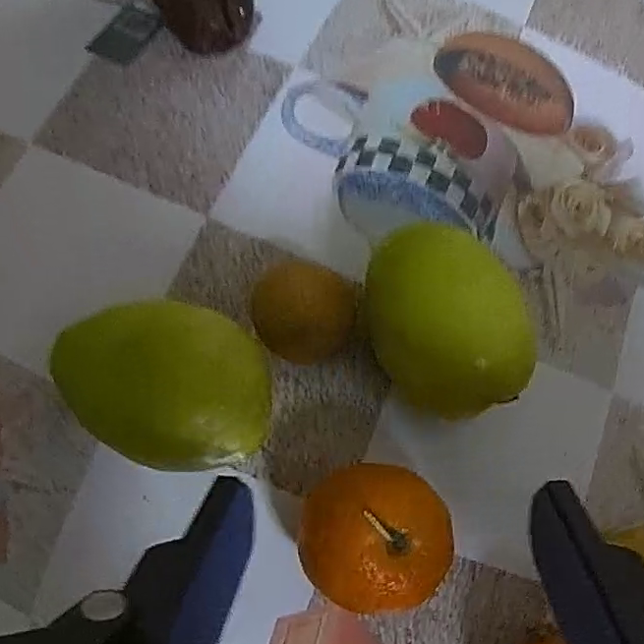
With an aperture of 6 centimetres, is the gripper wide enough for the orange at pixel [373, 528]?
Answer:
Yes
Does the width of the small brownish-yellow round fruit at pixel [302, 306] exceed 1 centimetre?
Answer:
Yes
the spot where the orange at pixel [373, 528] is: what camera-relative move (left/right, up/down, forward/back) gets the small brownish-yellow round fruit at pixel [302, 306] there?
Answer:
1.8 centimetres right / 4.9 centimetres down / 2.0 centimetres back
